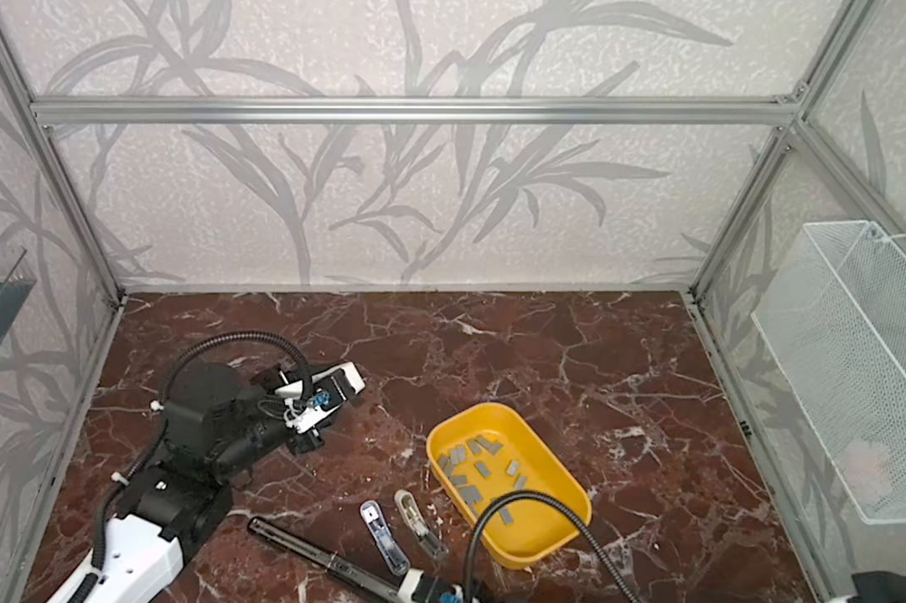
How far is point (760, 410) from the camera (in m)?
1.11
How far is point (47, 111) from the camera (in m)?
0.95
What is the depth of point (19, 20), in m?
0.87
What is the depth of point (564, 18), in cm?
88.6
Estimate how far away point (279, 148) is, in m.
1.04
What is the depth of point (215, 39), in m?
0.90
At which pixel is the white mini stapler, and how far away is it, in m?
(416, 520), 0.907 m
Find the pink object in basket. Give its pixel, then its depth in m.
(868, 465), 0.745 m
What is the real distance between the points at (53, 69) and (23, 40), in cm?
4.9
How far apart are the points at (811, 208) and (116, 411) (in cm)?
119.5
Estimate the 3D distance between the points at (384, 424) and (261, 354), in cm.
26.9
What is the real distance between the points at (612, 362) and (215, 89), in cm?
82.5
